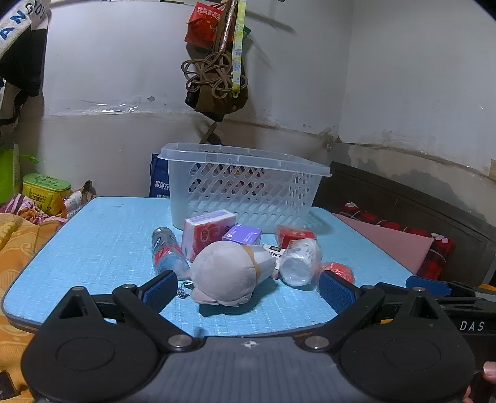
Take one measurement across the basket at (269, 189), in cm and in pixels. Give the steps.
Real span ≈ 24.4 cm
Edge pixels: (169, 185), (316, 191)
Apparent span = √((316 - 169)² + (191 - 185)²) = 147 px
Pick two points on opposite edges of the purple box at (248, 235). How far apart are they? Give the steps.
Real span ≈ 4.3 cm
Edge pixels: (228, 231), (260, 238)
Apparent span = √((260 - 228)² + (238 - 231)²) = 33 px
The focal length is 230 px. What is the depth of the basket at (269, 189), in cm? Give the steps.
Distance from the camera = focal length × real span / apparent span = 230 × 24.4 / 147 = 38.2 cm
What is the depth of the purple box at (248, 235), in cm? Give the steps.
Distance from the camera = focal length × real span / apparent span = 230 × 4.3 / 33 = 30.0 cm
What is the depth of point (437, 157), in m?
0.797
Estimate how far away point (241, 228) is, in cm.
31.1
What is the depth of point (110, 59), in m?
0.802
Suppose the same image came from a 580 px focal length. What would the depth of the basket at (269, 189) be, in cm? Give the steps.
Distance from the camera = focal length × real span / apparent span = 580 × 24.4 / 147 = 96.3 cm
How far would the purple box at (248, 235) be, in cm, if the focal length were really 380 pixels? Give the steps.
Distance from the camera = focal length × real span / apparent span = 380 × 4.3 / 33 = 49.5 cm
